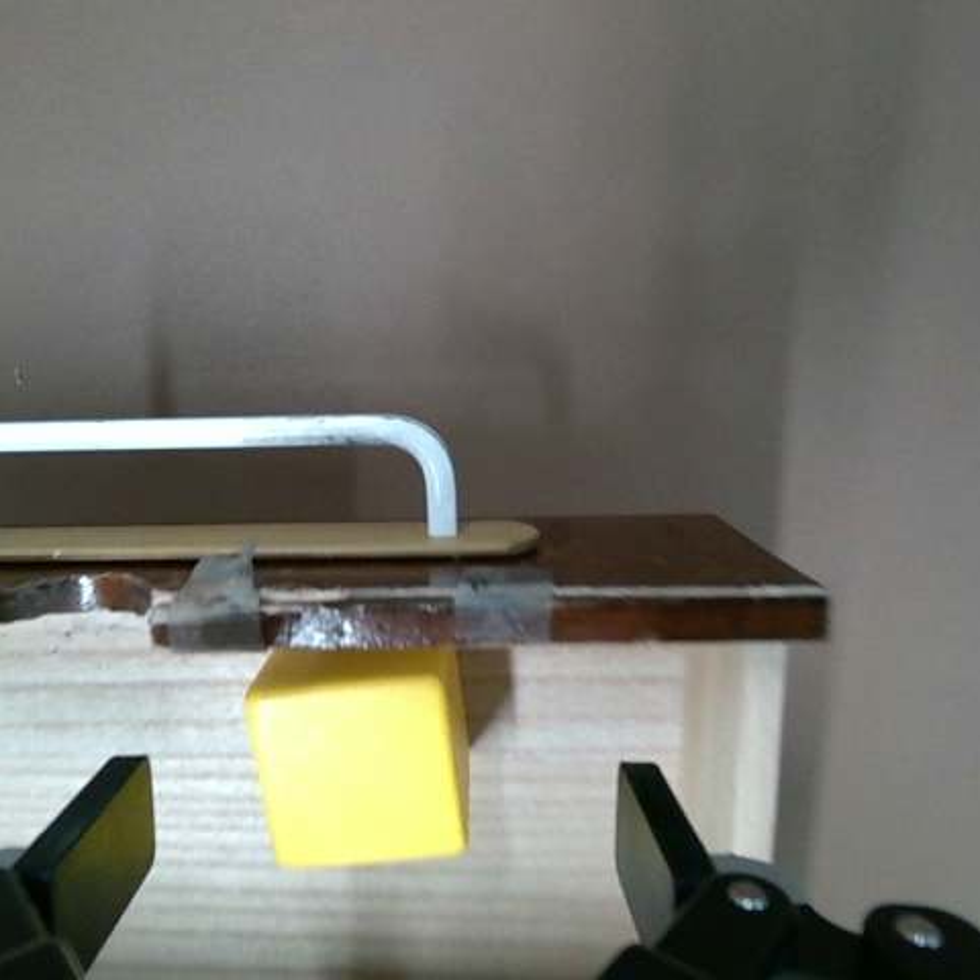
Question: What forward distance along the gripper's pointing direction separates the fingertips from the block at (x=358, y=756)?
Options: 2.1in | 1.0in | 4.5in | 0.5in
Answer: 1.0in

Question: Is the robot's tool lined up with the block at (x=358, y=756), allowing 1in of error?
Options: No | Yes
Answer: Yes

